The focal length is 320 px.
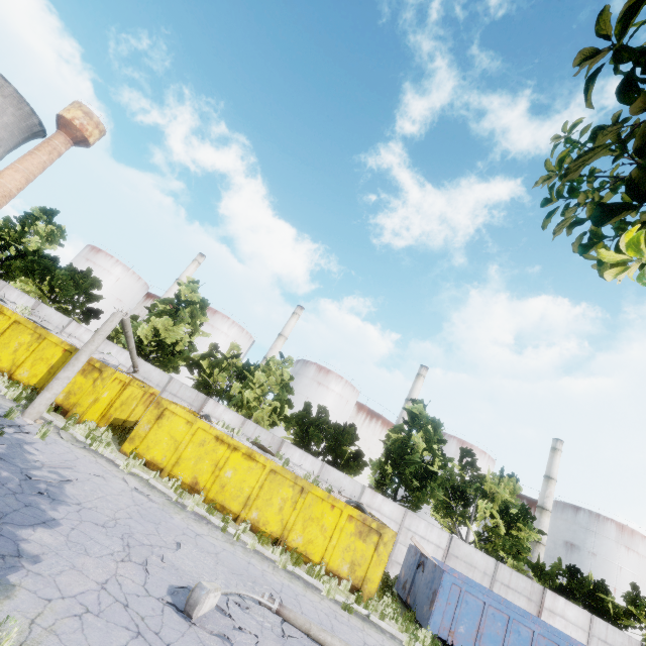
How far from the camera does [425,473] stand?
22.1 metres

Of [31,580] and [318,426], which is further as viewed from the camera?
[318,426]

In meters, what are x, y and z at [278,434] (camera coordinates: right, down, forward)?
(-6.86, 17.04, 49.34)

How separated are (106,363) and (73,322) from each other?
409 inches

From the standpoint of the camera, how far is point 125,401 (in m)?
16.5

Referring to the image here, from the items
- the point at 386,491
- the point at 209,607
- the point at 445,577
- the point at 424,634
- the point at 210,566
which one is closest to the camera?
the point at 209,607

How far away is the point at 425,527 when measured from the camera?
774 inches

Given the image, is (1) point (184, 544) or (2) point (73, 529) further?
(1) point (184, 544)

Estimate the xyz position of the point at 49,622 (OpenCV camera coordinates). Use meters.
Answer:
(-3.65, 4.00, 4.32)

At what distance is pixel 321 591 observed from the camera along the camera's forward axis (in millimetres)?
10812

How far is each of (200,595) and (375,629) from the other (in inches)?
301

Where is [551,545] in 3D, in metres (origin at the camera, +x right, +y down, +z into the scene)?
(36.05, 35.10, 50.94)

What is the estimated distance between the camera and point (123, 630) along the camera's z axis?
485 cm

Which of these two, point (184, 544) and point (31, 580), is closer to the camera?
point (31, 580)

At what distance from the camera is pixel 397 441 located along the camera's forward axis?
23.7 m

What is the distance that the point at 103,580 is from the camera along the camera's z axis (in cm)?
563

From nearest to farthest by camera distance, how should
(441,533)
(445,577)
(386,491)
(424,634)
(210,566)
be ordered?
(210,566) < (424,634) < (445,577) < (441,533) < (386,491)

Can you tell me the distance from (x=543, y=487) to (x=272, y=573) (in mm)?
57626

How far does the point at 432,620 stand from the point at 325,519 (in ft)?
17.5

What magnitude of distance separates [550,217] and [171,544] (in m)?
10.3

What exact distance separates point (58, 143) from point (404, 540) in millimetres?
91740

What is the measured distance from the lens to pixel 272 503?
1322cm

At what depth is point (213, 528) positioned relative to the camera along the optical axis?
1100 centimetres
